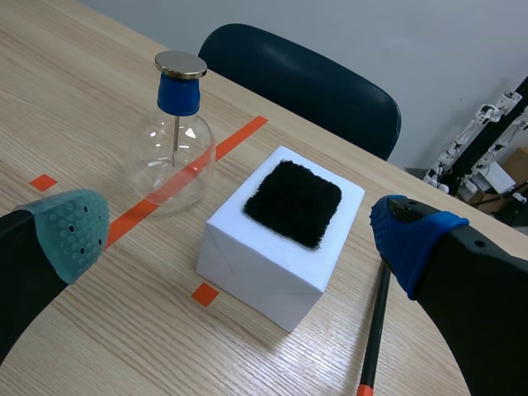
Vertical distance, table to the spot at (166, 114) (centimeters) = 10.4
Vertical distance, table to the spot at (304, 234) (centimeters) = 8.4
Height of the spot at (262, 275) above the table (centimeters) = 5.9
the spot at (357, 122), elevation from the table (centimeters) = 1.9
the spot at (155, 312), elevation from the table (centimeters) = 0.0
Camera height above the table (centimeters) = 29.0
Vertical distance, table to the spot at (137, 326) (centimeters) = 0.0
